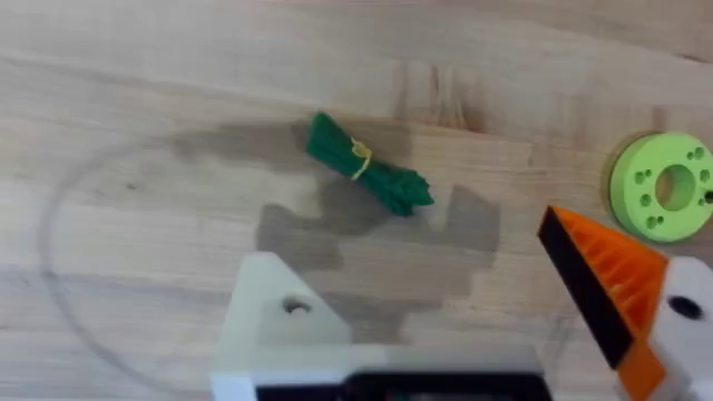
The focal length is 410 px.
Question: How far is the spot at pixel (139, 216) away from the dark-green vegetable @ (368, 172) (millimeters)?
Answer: 161

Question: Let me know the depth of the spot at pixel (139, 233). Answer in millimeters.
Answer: 281

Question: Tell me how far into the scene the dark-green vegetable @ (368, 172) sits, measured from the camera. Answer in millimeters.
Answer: 282

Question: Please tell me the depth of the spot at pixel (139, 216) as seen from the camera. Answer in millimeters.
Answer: 280

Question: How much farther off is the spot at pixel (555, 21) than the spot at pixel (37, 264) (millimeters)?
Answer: 50

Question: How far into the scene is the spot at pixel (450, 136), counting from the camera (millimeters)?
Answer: 313

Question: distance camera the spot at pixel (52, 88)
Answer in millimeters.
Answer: 268

